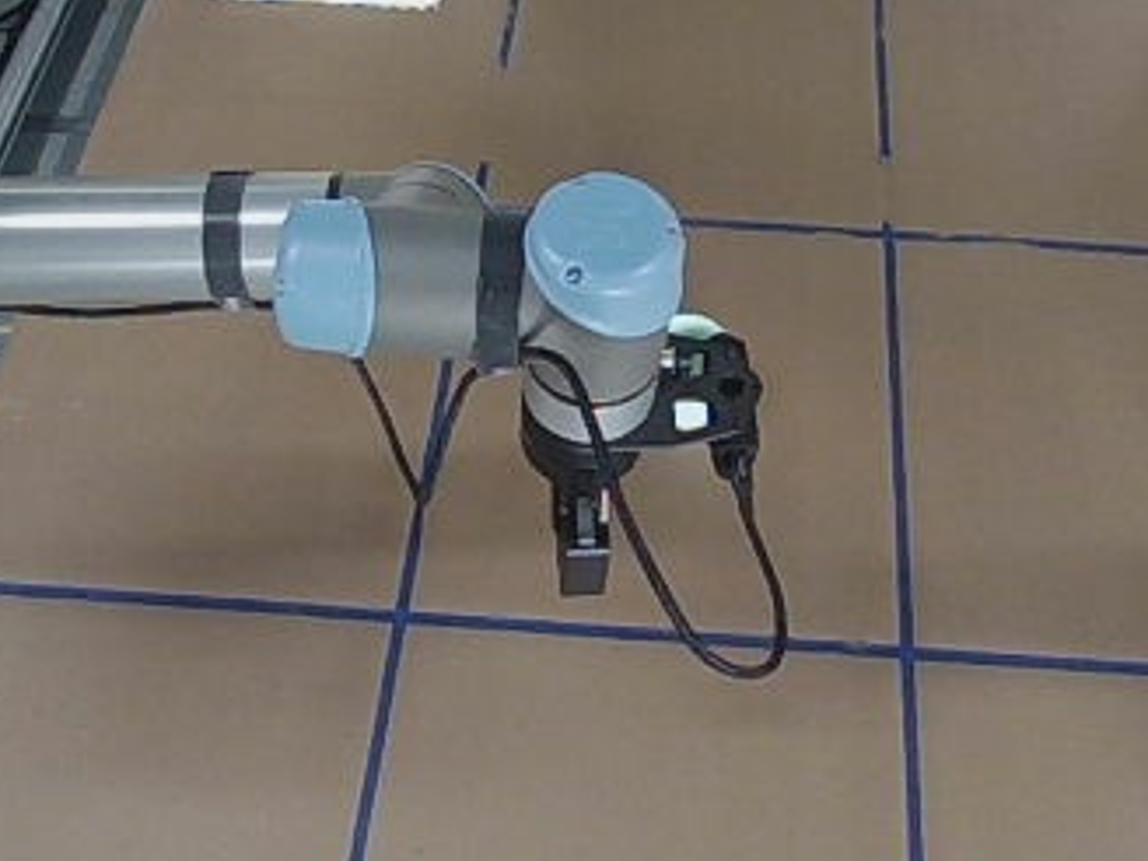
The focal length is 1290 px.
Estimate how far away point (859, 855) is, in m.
0.93
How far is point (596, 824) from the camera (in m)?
0.94
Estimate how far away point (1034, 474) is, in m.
1.09
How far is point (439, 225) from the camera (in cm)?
62.1
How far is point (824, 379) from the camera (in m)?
1.15
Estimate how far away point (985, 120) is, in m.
1.32
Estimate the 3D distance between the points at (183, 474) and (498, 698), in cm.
33.5
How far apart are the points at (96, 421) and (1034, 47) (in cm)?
100.2
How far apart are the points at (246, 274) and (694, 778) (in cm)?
50.9
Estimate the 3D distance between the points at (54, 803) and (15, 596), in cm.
17.1
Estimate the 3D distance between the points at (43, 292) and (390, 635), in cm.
42.3
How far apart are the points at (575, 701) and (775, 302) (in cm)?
40.2
